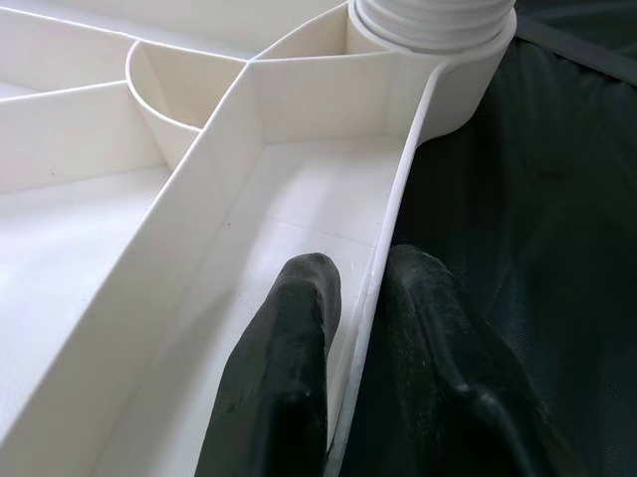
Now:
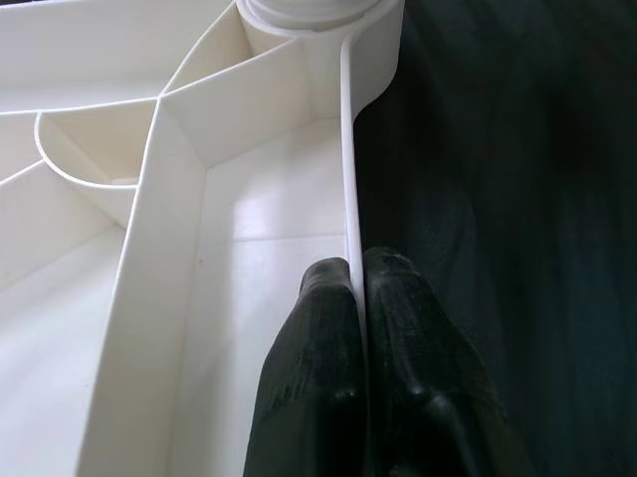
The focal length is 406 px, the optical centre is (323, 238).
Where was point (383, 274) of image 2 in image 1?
on the gripper
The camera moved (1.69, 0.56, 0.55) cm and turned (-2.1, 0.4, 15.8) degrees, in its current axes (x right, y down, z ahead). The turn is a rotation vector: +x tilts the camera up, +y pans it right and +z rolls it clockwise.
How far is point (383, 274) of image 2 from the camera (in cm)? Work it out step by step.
In image 1: it moves with the camera, so can't triangulate
Estimated depth: about 7.6 cm
